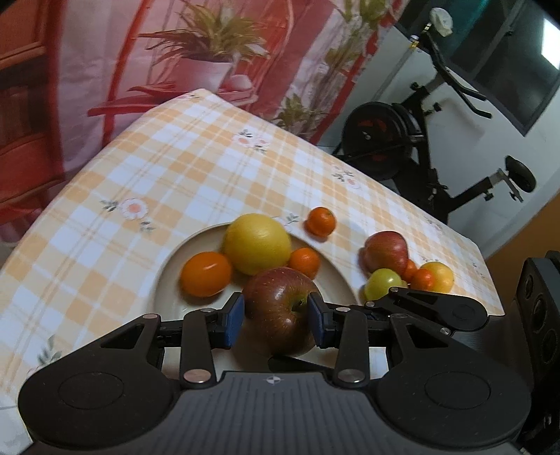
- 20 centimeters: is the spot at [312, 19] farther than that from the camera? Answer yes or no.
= yes
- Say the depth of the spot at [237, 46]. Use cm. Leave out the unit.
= 47.1
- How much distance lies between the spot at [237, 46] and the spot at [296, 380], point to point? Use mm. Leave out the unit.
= 627
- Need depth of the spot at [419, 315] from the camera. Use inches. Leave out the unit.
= 6.6
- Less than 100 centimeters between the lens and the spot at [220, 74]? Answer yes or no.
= yes
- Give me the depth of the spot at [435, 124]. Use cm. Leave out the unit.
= 127.0
